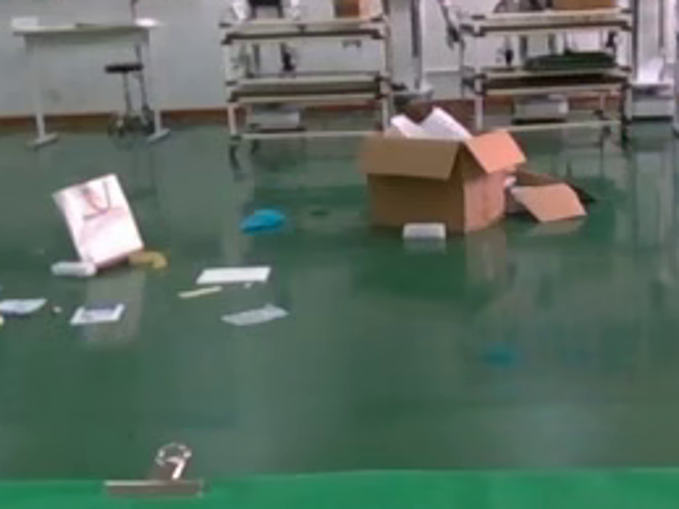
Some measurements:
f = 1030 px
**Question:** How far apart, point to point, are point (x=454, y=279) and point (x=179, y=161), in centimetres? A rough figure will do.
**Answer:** 255 centimetres.

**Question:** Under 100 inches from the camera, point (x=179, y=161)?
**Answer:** No.

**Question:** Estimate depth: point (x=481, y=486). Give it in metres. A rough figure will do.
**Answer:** 0.73 metres.

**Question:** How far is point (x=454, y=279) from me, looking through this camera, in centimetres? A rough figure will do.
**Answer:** 403 centimetres.

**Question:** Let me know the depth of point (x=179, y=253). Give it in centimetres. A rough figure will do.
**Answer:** 445 centimetres.

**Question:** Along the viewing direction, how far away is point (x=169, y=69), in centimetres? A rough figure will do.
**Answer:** 690 centimetres.

